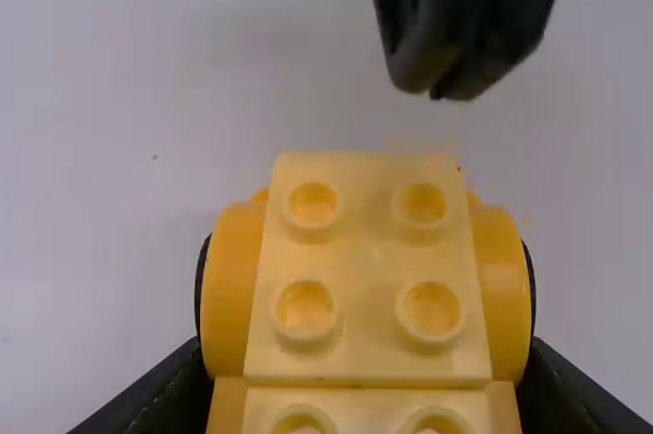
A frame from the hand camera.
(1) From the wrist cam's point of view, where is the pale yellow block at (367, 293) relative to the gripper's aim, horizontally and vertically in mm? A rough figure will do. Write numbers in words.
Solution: one millimetre right, thirty millimetres up
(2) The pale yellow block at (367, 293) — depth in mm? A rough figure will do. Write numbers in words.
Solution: sixty-seven millimetres
